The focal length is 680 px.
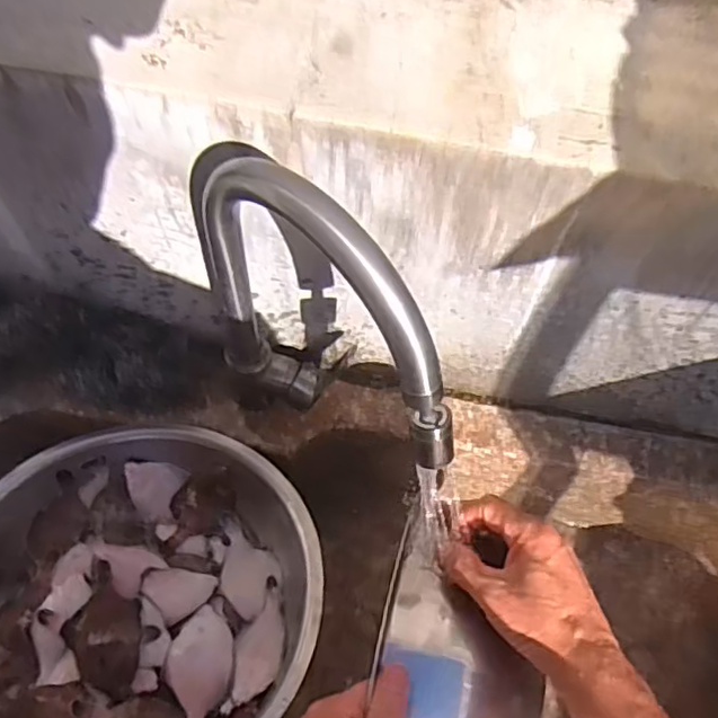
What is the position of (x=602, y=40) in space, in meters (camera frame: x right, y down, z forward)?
(0.143, -0.187, 0.414)

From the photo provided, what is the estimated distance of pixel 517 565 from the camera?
1.393 ft

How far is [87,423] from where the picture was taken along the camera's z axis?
662 mm

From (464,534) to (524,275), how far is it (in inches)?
7.28

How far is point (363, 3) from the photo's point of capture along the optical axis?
0.422 metres

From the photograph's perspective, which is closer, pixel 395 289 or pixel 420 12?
pixel 395 289

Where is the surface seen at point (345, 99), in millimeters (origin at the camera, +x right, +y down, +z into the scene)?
(-8, -146, 397)

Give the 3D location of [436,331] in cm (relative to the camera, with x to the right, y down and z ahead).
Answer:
(6.4, -2.2, 56.8)

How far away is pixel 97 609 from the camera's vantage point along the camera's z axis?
0.563 m

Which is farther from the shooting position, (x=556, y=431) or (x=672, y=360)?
(x=556, y=431)

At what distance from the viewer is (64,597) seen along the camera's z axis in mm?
567

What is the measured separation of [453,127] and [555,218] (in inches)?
3.45

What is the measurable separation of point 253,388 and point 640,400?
357 mm

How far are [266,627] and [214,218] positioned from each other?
346 millimetres

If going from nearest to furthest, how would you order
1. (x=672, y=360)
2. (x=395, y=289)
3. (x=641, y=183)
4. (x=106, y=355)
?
(x=395, y=289) < (x=641, y=183) < (x=672, y=360) < (x=106, y=355)

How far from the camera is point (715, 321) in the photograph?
1.600 feet

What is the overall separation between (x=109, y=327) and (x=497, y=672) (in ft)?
1.427

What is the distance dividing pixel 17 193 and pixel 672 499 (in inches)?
24.90

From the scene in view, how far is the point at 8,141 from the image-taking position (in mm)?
462

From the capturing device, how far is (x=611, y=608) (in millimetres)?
736

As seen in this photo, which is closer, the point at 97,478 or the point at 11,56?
the point at 11,56

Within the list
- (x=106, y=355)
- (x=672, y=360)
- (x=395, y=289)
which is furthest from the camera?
(x=106, y=355)

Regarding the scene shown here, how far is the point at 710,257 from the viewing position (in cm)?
42.9
